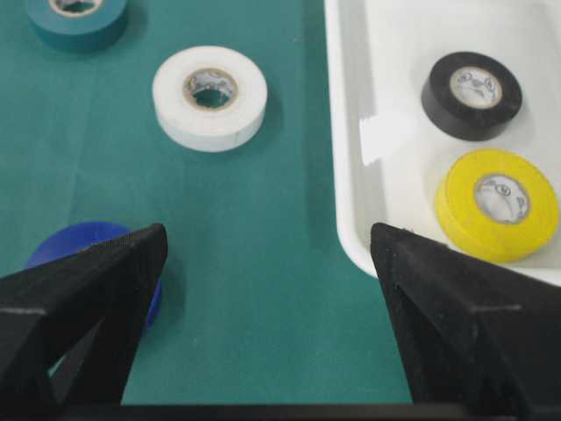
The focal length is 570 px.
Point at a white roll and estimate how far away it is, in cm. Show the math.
Position in the image: (219, 126)
Opposite edges: (153, 99), (266, 99)
Size in the image = 266 - 153 = 113 px
Real size ≈ 7.4 cm
Distance = focal length · real size / size in the image = 570 · 7.4 / 113 = 37.3 cm
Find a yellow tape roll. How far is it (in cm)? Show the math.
Position in the image: (497, 208)
Opposite edges: (454, 164), (538, 249)
Size in the image = √((538 - 454)² + (249 - 164)²) = 120 px
Real size ≈ 7.2 cm
Distance = focal length · real size / size in the image = 570 · 7.2 / 120 = 34.2 cm
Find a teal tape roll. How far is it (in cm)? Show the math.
Position in the image: (71, 25)
Opposite edges: (32, 25), (125, 25)
Size in the image = 125 - 32 = 93 px
Real size ≈ 6.2 cm
Distance = focal length · real size / size in the image = 570 · 6.2 / 93 = 38.0 cm
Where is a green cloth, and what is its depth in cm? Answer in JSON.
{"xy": [269, 317], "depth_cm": 32.7}
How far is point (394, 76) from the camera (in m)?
0.419
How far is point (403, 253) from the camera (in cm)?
12.6
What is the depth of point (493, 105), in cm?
39.0
